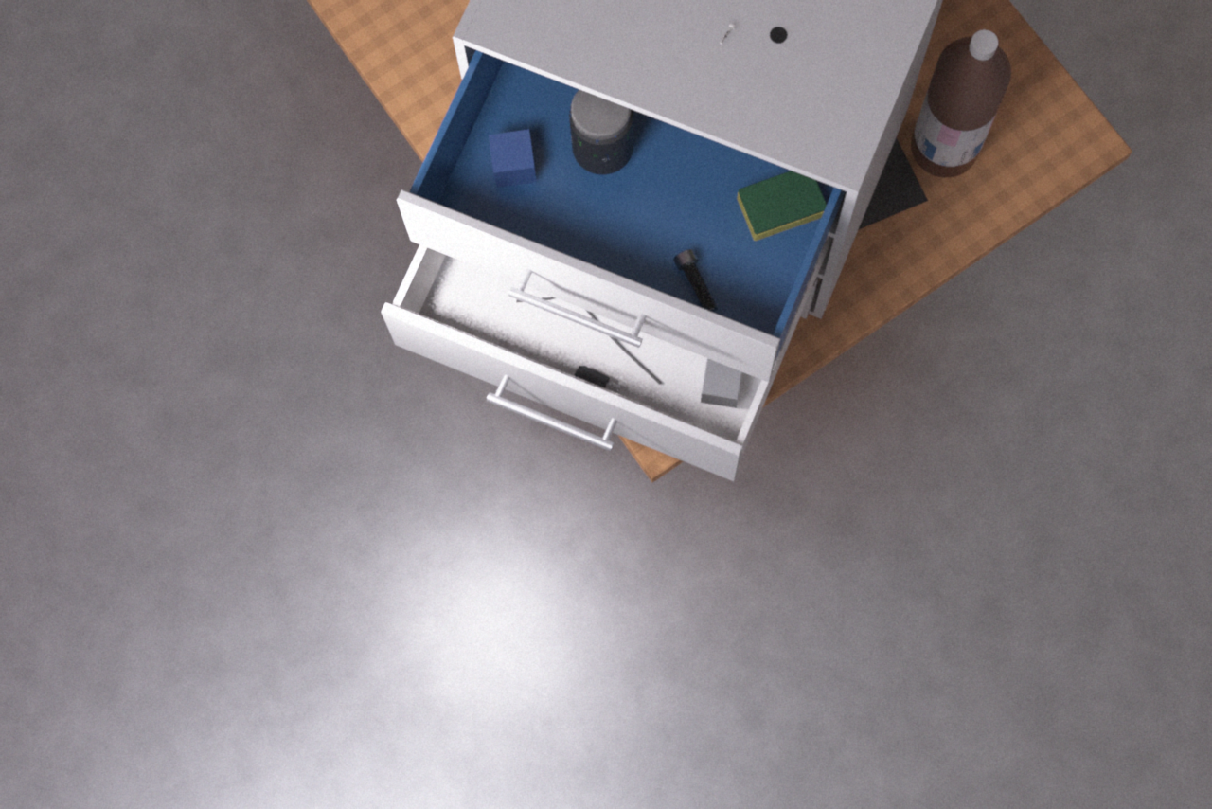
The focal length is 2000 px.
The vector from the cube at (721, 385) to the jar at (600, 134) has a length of 34 cm.
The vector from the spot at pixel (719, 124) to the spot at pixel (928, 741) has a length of 134 cm.
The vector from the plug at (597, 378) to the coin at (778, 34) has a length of 46 cm.
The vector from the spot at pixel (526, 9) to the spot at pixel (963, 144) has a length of 62 cm.
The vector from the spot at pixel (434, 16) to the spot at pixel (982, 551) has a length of 123 cm.
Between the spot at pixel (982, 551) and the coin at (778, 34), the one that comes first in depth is the coin at (778, 34).
